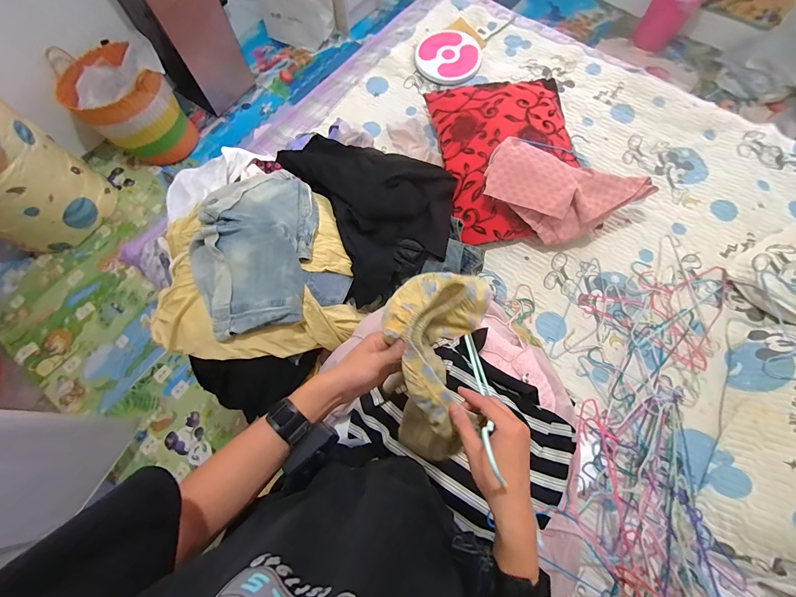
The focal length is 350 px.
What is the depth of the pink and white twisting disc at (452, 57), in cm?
139.2
